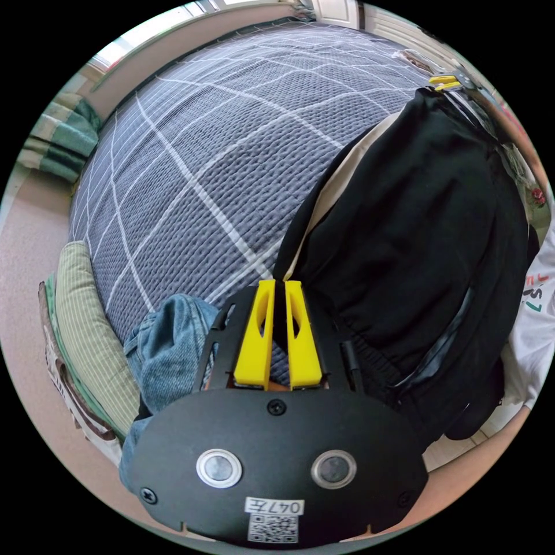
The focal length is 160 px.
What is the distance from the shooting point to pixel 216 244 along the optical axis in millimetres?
223

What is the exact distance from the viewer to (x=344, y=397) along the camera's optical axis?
0.049m

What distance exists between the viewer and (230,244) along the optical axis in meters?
0.220

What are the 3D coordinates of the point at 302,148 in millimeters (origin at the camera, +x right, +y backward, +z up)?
(35, -199, 204)

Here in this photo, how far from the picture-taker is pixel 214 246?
22.4 cm

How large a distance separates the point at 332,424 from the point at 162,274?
305 mm

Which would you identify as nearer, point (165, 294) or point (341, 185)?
point (341, 185)

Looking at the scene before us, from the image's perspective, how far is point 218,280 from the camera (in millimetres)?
224

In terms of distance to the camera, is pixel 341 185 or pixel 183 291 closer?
pixel 341 185

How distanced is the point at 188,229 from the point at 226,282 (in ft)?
0.369

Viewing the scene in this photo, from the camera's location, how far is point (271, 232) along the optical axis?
21.1cm

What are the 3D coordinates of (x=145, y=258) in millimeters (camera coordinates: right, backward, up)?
(-257, -249, 45)

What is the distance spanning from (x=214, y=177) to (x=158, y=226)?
0.459 ft

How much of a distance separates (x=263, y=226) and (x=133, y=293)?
0.992 ft

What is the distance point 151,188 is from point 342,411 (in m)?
0.436

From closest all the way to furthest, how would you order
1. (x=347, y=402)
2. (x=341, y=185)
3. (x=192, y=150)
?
(x=347, y=402), (x=341, y=185), (x=192, y=150)

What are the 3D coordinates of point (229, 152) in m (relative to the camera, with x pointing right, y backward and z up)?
(-0.084, -0.216, 0.220)

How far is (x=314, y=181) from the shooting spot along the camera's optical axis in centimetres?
19.8

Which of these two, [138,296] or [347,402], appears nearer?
[347,402]

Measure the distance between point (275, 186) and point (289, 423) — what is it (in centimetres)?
24.7

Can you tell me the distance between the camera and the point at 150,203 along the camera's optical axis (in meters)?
0.247

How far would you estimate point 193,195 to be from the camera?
22.8cm

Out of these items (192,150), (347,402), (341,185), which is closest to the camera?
(347,402)
